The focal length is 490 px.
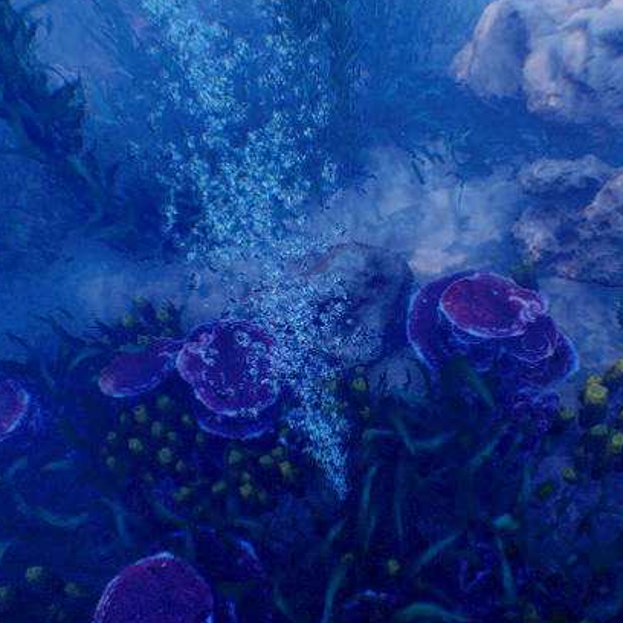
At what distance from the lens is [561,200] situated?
6.20 m

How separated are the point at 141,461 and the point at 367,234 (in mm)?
4467

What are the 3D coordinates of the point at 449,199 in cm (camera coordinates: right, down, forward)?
(225, -181, 777)

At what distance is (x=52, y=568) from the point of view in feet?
15.8

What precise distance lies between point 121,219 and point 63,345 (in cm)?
192

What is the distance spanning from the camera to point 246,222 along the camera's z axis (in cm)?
736

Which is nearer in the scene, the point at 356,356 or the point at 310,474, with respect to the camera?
the point at 310,474

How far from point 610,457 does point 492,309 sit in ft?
5.85

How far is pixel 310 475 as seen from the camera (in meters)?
4.56

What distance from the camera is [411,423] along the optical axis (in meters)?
5.17

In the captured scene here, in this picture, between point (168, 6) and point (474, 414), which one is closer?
point (474, 414)

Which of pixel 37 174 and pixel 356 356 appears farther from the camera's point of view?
pixel 37 174

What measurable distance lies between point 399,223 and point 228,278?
9.14 feet

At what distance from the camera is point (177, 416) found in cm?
548

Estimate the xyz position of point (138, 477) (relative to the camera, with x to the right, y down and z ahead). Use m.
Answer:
(-1.72, 1.67, 5.02)

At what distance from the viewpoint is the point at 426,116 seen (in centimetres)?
819

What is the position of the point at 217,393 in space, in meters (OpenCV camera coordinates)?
(-0.95, 0.84, 5.09)

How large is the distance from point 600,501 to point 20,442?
19.4 feet

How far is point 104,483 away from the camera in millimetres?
4943

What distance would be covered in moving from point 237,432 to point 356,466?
4.26 ft

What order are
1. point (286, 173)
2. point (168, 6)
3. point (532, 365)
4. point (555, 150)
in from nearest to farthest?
point (532, 365), point (286, 173), point (555, 150), point (168, 6)

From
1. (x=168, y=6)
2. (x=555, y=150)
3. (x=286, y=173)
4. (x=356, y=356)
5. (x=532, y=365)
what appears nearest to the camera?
(x=532, y=365)

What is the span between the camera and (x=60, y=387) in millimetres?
5976
